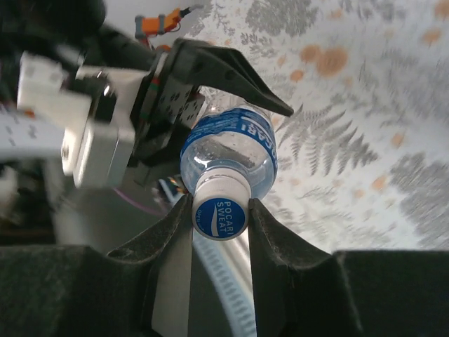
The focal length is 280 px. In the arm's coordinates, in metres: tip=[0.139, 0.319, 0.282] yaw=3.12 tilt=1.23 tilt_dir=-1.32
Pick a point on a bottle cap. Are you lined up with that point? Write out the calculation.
Bottle cap: pixel (219, 215)
Going straight down, the gripper lands at: (222, 202)
Error right in the image ≈ 0.010 m
Error up in the image ≈ -0.009 m
Image right, in the arm's axes = (cos(yaw), sin(yaw)) = (cos(3.12), sin(3.12)) = (-1.000, 0.022)
Image up, in the arm's axes = (-sin(yaw), cos(yaw)) = (-0.022, -1.000)
Move = error right * image right + error up * image up = 0.010 * (-1.000, 0.022) + (-0.009) * (-0.022, -1.000) = (-0.010, 0.009) m
Target = tip + move = (0.139, 0.319) + (-0.010, 0.009) = (0.129, 0.328) m
Length of the move = sqrt((-0.010)^2 + 0.009^2) = 0.013 m
Lined up (within 0.02 m)? 0.013 < 0.02, so yes
